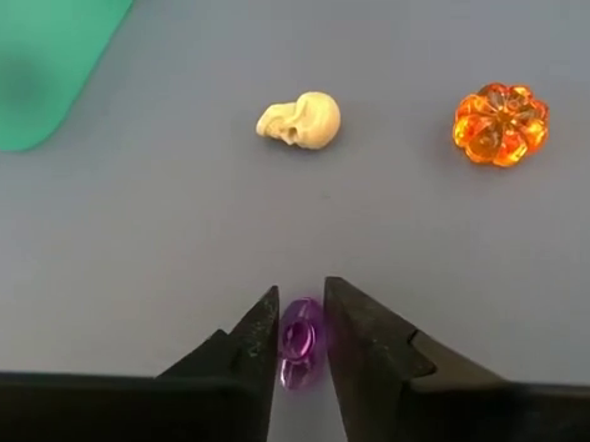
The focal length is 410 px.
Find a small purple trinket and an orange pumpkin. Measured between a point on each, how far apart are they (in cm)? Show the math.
Small purple trinket: at (302, 338), depth ≈ 10.9 cm
Orange pumpkin: at (502, 116), depth ≈ 11.0 cm
Offset across the image ≈ 8.2 cm
Depth offset = 11.0 - 10.9 = 0.1 cm
Distance = sqrt(offset across the image^2 + depth offset^2) = sqrt(8.2^2 + 0.1^2) = 8.2 cm
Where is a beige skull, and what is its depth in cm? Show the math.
Pixel: (302, 122)
Opposite edges: (268, 109), (338, 126)
Size in the image = sqrt((338 - 268)^2 + (126 - 109)^2) = 72 px
Real size ≈ 2.2 cm
Depth = focal length * real size / size in the image = 410 * 2.2 / 72 = 12.5 cm
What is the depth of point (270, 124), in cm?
12.3
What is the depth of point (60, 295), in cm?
13.0
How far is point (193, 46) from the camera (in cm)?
15.0
